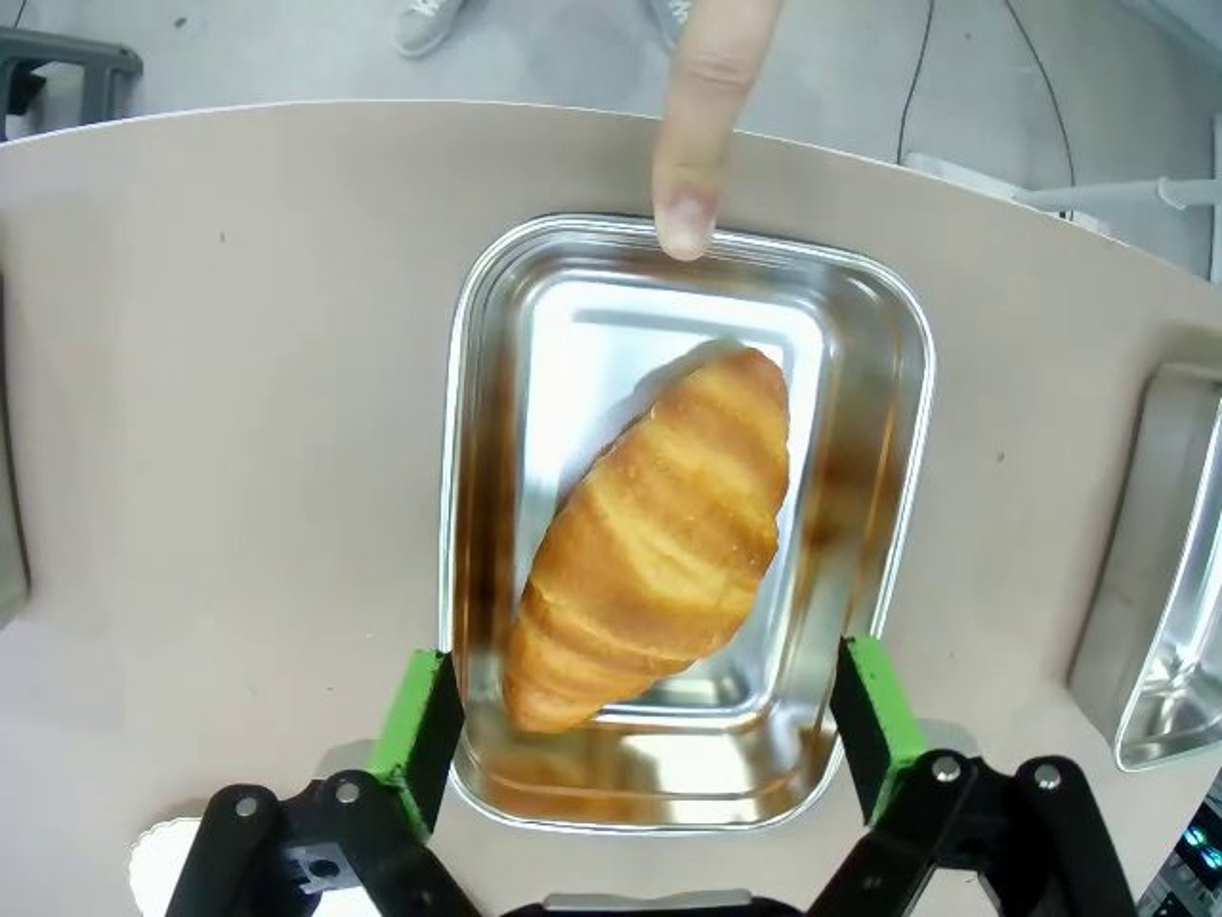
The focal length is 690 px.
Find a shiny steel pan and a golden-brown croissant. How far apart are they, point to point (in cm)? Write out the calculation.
Shiny steel pan: pixel (869, 363), depth ≈ 20.1 cm
Golden-brown croissant: pixel (657, 535), depth ≈ 19.3 cm
Gap across the image ≈ 8.4 cm
Depth gap = 20.1 - 19.3 = 0.8 cm
Distance = sqrt(gap across the image^2 + depth gap^2) = sqrt(8.4^2 + 0.8^2) = 8.4 cm
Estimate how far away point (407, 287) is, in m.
0.215
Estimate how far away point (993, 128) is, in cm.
101.2
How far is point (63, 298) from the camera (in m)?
0.206
